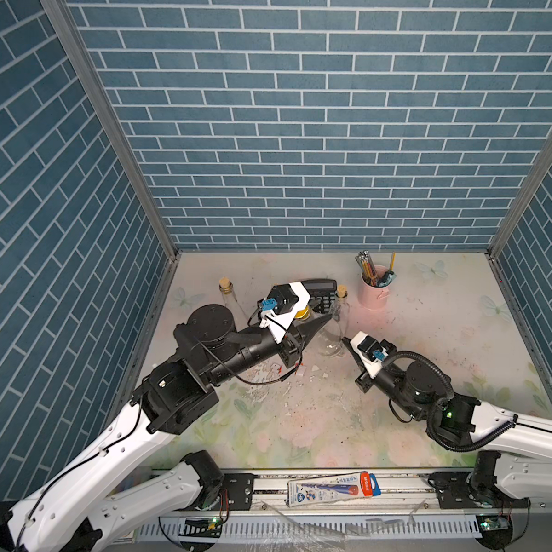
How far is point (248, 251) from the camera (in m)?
1.270
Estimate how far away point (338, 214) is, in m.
1.142
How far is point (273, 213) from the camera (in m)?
1.144
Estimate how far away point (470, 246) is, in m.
1.274
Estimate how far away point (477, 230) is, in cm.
121.3
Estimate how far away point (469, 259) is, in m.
1.232
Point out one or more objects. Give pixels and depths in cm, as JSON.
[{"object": "pens in bucket", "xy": [363, 258], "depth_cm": 97.0}]
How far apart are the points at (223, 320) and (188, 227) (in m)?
0.886
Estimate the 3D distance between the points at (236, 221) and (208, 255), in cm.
17.0
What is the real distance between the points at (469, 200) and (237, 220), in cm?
77.8
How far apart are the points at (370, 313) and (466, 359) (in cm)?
30.5
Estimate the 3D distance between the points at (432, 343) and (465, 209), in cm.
47.5
